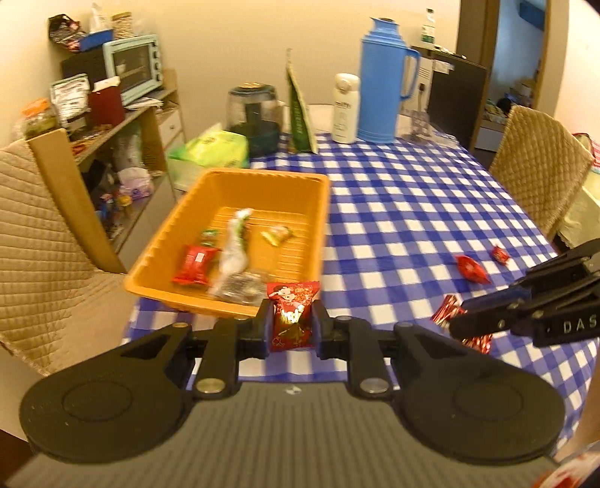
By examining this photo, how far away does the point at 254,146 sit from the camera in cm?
60.7

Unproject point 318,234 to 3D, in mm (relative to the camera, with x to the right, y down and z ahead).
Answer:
(30, -4, 335)

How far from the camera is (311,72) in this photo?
1.221 m

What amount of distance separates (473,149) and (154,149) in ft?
10.416

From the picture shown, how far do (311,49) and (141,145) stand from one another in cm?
92.6

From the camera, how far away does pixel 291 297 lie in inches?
6.07

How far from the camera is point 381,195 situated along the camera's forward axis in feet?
1.700

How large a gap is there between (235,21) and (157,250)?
4.143 ft

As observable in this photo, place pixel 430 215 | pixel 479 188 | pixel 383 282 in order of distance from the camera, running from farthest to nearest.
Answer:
pixel 479 188 > pixel 430 215 > pixel 383 282

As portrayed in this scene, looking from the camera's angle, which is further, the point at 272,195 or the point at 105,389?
the point at 272,195

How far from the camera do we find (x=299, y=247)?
409mm

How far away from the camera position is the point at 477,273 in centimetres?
33.7

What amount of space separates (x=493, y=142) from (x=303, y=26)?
2.908 meters

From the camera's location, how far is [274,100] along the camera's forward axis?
0.568 m

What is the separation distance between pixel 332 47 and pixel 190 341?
56.60 inches

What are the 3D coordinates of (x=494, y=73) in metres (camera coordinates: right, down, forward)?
(3.097, -2.529, 2.903)

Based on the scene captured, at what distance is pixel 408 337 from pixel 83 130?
43.91 inches

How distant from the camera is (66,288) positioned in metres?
0.653

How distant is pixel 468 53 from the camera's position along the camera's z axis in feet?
6.427

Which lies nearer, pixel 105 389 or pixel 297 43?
pixel 105 389

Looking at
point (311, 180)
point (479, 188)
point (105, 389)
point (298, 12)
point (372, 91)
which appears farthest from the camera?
point (298, 12)

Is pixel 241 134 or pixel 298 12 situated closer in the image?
pixel 241 134

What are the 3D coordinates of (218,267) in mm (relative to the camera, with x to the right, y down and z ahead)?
(-103, 41, 374)
